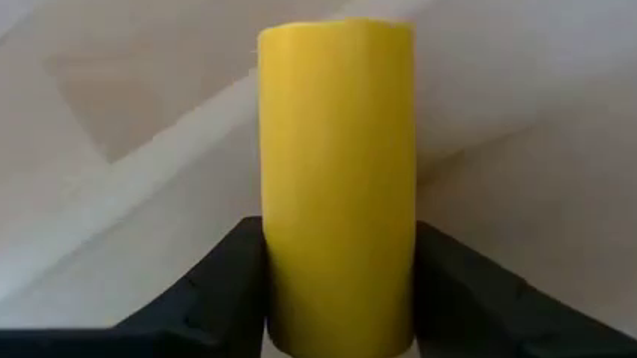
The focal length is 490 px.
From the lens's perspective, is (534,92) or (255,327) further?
(534,92)

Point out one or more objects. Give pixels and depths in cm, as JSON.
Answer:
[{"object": "yellow block", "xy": [336, 186], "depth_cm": 8.5}]

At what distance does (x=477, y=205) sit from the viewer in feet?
0.389

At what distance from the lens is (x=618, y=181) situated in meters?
0.115

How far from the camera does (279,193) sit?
0.295ft

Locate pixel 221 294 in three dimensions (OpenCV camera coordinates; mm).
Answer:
(-14, 17, 69)

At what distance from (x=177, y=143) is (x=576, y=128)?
0.096 meters

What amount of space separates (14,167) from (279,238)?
9.1 centimetres

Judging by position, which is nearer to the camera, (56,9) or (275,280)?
(275,280)

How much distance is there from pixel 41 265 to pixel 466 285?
4.67 inches

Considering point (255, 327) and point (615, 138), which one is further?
point (615, 138)

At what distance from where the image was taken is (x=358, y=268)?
8.7 cm

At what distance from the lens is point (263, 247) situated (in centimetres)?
9.0

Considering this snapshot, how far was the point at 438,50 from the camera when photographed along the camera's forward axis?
11.4 cm

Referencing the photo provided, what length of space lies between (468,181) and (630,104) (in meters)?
0.038

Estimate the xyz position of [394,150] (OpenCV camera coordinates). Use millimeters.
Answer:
(13, -5, 88)

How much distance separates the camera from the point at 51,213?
0.433ft

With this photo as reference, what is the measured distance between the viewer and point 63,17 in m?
0.123
